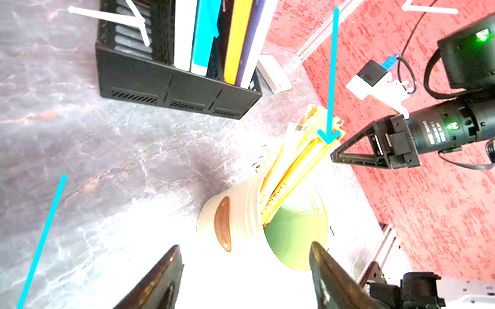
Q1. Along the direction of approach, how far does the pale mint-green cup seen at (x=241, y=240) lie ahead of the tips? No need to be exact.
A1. Roughly 2 inches.

